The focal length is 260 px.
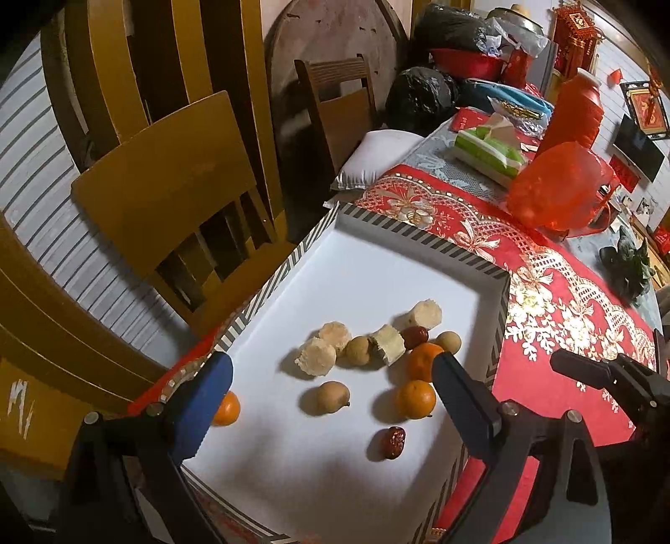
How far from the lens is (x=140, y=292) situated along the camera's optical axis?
0.51 metres

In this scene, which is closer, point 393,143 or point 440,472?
point 440,472

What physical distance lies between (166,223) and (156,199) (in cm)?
5.7

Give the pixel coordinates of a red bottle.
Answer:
(574, 113)

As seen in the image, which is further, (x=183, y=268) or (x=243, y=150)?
(x=183, y=268)

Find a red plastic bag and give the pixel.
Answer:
(560, 188)

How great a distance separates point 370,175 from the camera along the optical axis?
2.394ft

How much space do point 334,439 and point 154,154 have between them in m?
0.55

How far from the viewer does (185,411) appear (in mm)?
67

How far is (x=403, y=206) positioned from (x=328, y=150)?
0.46 metres

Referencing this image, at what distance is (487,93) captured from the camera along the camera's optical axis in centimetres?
79.2

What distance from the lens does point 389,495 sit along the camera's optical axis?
154 millimetres

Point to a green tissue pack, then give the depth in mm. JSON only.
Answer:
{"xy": [489, 152], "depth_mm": 393}

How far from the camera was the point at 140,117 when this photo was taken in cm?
31.5

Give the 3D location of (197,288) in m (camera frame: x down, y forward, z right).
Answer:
(0.019, 0.690, -0.402)

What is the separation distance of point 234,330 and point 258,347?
0.03 m

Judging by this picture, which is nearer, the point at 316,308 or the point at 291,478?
the point at 291,478

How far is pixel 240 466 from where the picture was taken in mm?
168

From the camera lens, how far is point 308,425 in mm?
193

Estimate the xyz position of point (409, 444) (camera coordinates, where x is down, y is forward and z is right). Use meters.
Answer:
(0.139, 0.181, 0.065)
